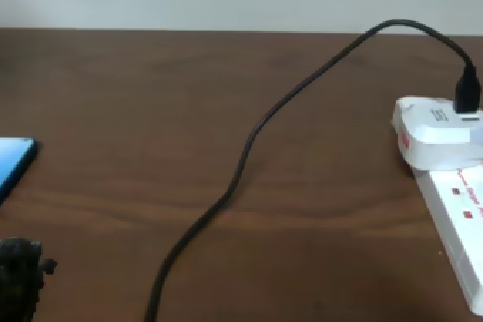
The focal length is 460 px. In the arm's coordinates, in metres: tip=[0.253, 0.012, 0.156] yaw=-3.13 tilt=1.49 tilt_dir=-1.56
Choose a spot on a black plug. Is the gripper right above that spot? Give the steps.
Black plug: pixel (468, 90)
Spot straight below the gripper: below the picture
Error right in the picture ≈ 0.157 m
Error up in the picture ≈ 0.235 m
Picture right, in the arm's axes = (cos(yaw), sin(yaw)) = (cos(-3.13), sin(-3.13)) = (-1.000, -0.012)
Picture up, in the arm's axes = (-sin(yaw), cos(yaw)) = (0.012, -1.000)
Move = error right × picture right + error up × picture up = 0.157 × (-1.000, -0.012) + 0.235 × (0.012, -1.000) = (-0.154, -0.237) m
Target = tip + move = (0.253, 0.012) + (-0.154, -0.237) = (0.099, -0.225) m
Distance to move = √((-0.154)² + (-0.237)²) = 0.283 m
Lined up (within 0.02 m)? 0.283 ≥ 0.02, so no
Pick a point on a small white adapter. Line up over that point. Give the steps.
Small white adapter: pixel (449, 141)
Spot straight below the gripper: below the picture
Error right in the picture ≈ 0.139 m
Error up in the picture ≈ 0.209 m
Picture right, in the arm's axes = (cos(yaw), sin(yaw)) = (cos(-3.13), sin(-3.13)) = (-1.000, -0.012)
Picture up, in the arm's axes = (-sin(yaw), cos(yaw)) = (0.012, -1.000)
Move = error right × picture right + error up × picture up = 0.139 × (-1.000, -0.012) + 0.209 × (0.012, -1.000) = (-0.136, -0.211) m
Target = tip + move = (0.253, 0.012) + (-0.136, -0.211) = (0.117, -0.199) m
Distance to move = √((-0.136)² + (-0.211)²) = 0.251 m
Lined up to begin with (within 0.02 m)? 0.251 ≥ 0.02, so no
